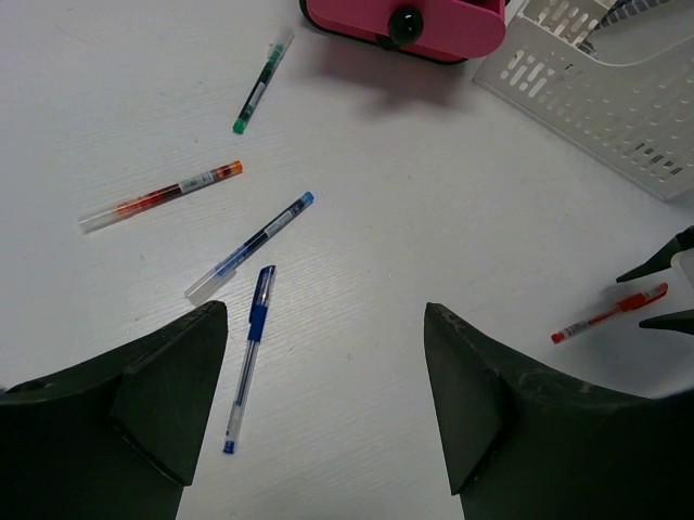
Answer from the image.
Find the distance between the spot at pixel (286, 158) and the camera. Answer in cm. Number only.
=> 40.5
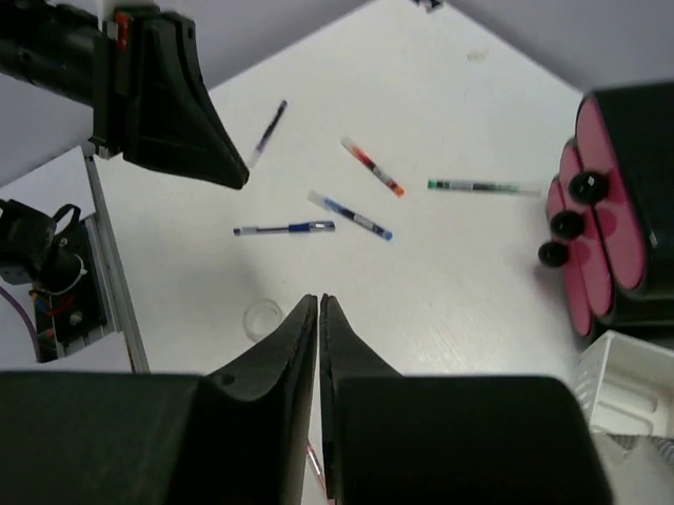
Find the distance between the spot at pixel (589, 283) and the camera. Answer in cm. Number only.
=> 37.9
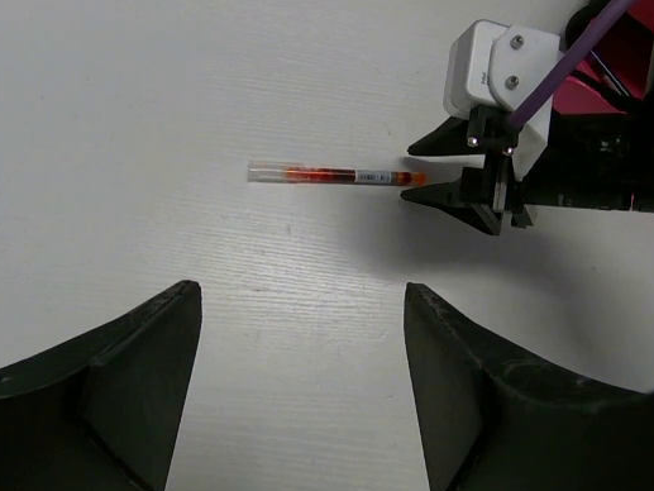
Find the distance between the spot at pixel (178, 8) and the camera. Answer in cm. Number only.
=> 41.4
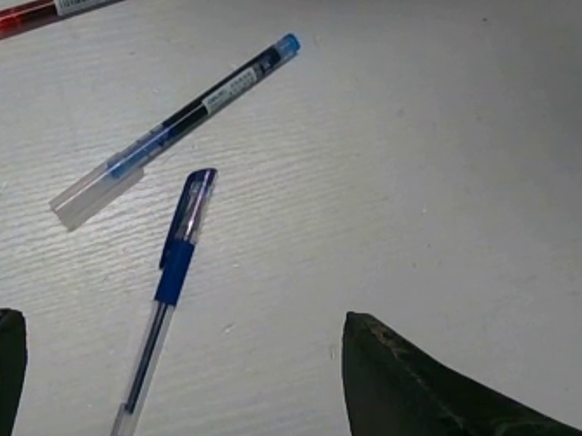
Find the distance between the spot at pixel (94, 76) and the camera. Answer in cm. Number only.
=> 31.4
